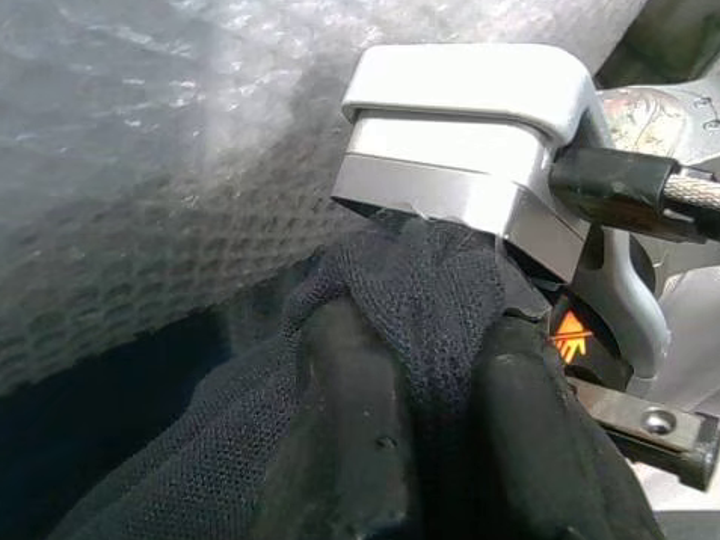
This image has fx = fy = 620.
the spot at pixel (x=367, y=243) camera range ... 10 centimetres
estimated depth of the spot at pixel (x=103, y=198) ... 12 centimetres
the spot at pixel (x=501, y=380) observed depth ... 7 centimetres
